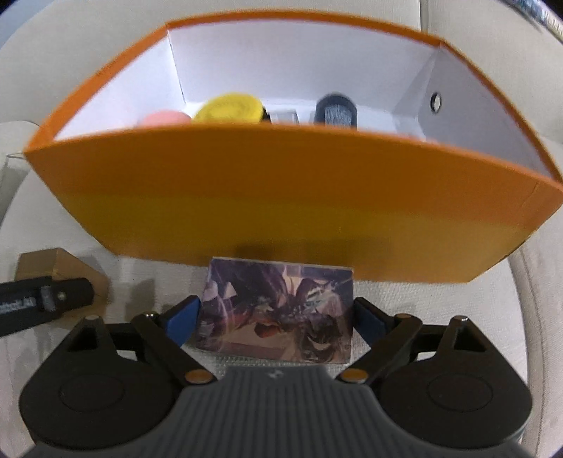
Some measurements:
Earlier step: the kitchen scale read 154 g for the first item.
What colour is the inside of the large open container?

White

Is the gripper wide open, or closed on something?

Closed on something

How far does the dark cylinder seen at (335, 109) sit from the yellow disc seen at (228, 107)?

0.111 m

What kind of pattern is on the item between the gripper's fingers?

A floral-looking pattern

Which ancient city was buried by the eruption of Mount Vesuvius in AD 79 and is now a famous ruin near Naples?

The city was Pompeii.

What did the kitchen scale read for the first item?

The scale read 154 g for the first item.

